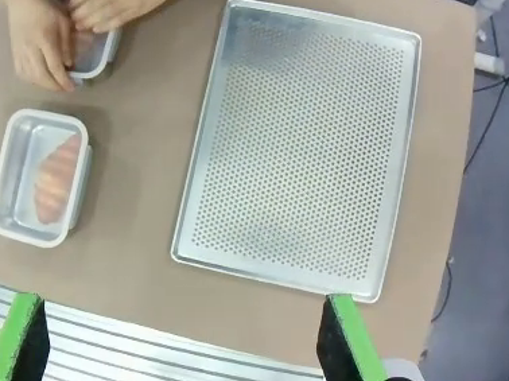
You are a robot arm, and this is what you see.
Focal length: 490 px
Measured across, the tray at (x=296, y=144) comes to 31.0 centimeters.
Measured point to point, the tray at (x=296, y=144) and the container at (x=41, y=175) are 37.6 centimeters apart.
